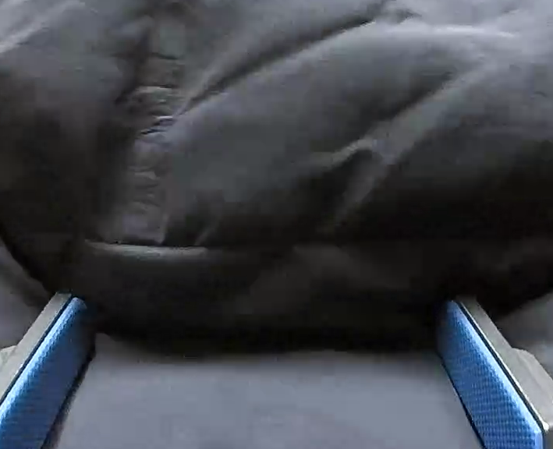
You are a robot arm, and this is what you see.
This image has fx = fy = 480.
Work out how far the point at column 180, row 256 is from the camera's viewpoint. A rough figure will do.

4 inches

Work out how far the point at column 205, row 445 is from the camera's viewpoint. A rough figure will do.

3 inches

Work out how far the point at column 237, row 409 is from the camera's viewpoint. A rough figure will do.

4 inches

Work out how far the point at column 302, row 394 is from the camera's viewpoint. A rough figure will do.

4 inches

